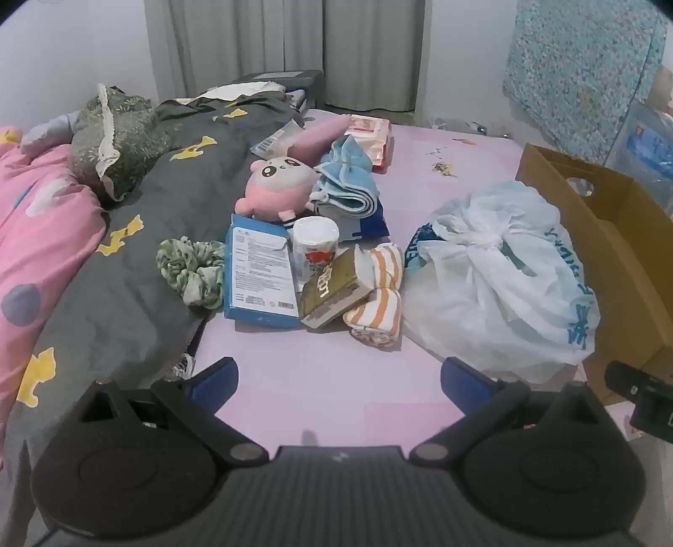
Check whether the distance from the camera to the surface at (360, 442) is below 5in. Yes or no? no
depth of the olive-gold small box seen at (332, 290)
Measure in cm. 27.3cm
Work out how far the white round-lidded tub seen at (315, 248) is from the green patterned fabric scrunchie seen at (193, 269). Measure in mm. 125mm
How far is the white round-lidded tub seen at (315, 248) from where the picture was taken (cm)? 30.1cm
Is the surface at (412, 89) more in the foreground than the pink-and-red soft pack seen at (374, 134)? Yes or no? no
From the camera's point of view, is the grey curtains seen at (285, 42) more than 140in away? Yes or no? no
